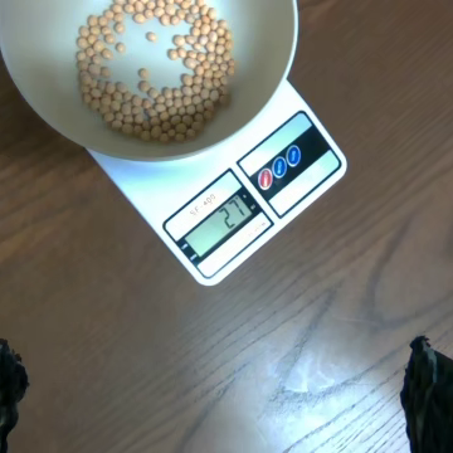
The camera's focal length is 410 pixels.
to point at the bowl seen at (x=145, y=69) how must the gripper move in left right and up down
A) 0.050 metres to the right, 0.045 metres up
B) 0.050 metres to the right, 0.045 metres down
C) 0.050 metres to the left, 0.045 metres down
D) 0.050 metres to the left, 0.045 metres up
D
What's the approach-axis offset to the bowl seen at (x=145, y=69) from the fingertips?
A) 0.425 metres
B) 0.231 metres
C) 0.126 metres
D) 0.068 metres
B
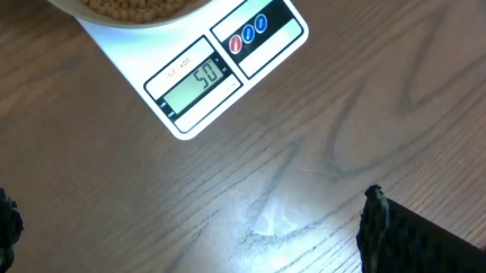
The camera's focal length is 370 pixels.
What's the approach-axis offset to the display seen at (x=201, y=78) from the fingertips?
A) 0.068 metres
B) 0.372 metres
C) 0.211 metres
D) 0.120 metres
C
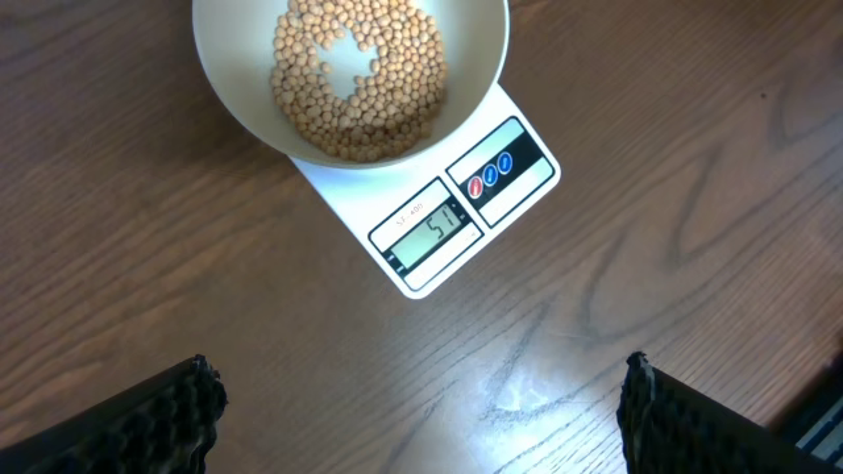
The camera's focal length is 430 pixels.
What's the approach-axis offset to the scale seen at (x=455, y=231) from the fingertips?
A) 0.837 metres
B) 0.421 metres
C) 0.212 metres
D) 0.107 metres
C
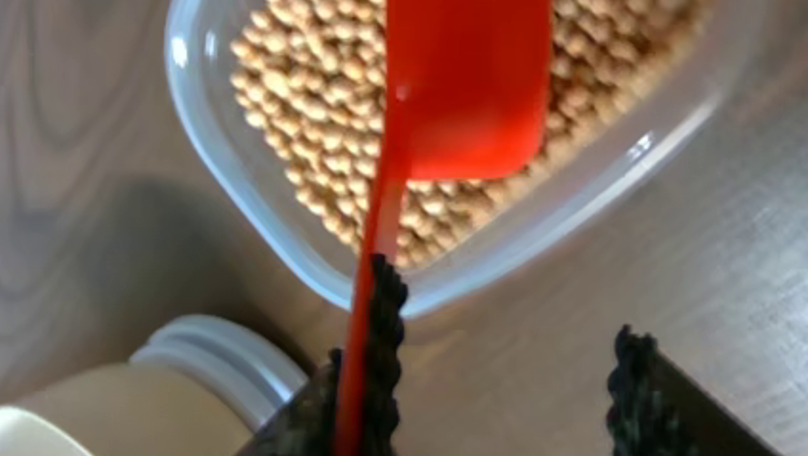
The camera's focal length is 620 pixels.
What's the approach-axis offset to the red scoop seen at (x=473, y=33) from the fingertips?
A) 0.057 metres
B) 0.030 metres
A
